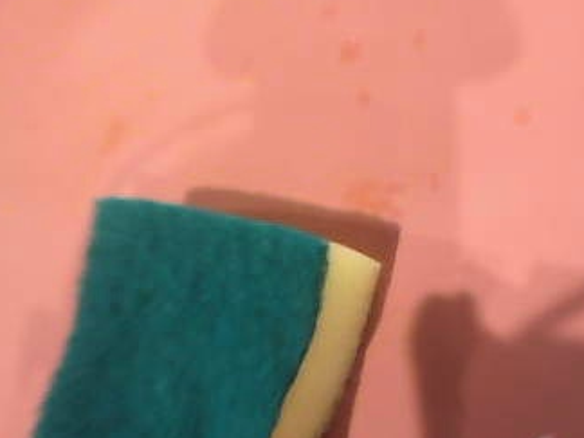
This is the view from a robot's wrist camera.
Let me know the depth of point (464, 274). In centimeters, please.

Close to 18.2 centimeters.

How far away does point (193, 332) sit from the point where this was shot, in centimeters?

Depth: 18.5 centimeters.

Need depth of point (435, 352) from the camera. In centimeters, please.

I'd say 18.2 centimeters.

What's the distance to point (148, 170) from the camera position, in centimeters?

24.0 centimeters.

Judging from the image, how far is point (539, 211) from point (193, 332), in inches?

Best guess: 3.2 inches.

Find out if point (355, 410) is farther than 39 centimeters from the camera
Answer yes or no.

No

